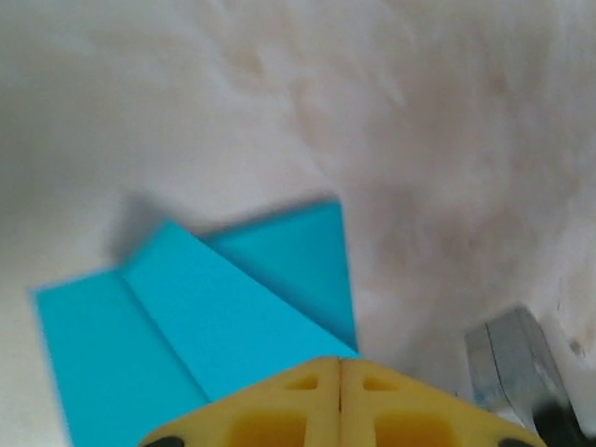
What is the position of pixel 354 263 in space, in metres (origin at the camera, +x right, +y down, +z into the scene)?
(0.021, 0.015, 0.189)

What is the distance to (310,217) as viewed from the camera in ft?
0.556

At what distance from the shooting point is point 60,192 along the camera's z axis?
4.83 inches

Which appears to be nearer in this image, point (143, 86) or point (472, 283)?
point (143, 86)

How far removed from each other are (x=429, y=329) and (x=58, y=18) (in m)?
0.182

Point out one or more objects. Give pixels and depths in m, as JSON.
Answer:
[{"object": "paper", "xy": [189, 325], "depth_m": 0.144}]

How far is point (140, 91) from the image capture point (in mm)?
132

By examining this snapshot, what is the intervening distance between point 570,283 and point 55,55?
32.5 centimetres

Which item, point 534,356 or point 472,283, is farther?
point 472,283

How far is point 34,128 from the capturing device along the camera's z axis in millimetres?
118

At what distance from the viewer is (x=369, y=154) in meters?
0.190

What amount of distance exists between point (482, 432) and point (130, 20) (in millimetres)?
120

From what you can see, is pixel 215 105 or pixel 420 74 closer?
pixel 215 105

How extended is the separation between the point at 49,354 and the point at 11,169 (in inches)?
1.72

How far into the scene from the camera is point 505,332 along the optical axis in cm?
16.1

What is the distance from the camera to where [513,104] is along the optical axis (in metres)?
0.258

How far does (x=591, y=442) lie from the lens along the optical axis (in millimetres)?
127

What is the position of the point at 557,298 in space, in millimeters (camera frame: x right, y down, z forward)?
(165, 48, 314)
